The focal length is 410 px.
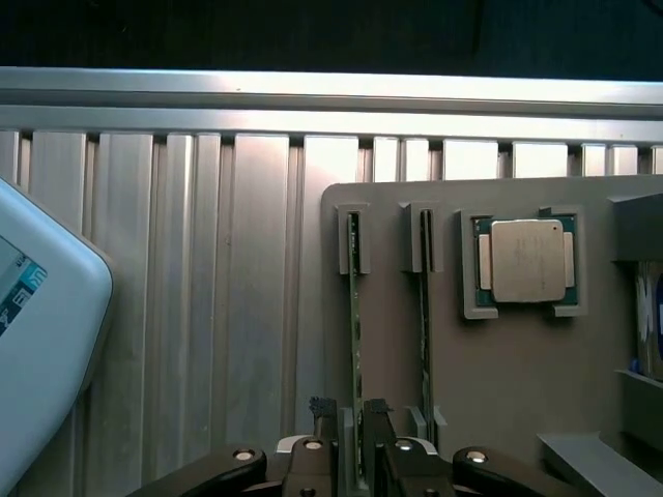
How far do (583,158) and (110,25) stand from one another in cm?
129.4

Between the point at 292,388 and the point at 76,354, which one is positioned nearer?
the point at 76,354

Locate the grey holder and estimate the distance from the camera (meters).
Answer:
(518, 395), 0.222 meters

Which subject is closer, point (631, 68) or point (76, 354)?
point (76, 354)

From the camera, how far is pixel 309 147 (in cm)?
23.4

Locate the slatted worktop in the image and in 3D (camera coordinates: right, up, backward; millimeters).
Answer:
(207,311), at (-70, -33, -232)

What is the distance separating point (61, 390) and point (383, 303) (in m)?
0.17

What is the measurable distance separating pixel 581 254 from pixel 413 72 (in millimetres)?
1017

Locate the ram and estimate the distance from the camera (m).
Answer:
(357, 311), 0.216 m

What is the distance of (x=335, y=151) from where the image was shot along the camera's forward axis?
233 millimetres

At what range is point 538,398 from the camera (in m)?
0.22

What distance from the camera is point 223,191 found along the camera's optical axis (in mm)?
235

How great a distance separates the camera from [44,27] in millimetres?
1112

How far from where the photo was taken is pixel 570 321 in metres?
0.22

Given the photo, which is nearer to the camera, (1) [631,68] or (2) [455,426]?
(2) [455,426]

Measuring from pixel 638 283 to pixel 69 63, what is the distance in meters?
1.36

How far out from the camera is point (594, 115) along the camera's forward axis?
0.778 ft

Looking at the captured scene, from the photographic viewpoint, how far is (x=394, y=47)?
1.10 metres

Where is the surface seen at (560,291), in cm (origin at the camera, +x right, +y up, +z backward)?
(11.9, -2.0, -20.9)

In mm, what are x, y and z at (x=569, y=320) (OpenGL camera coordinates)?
(131, -37, -223)
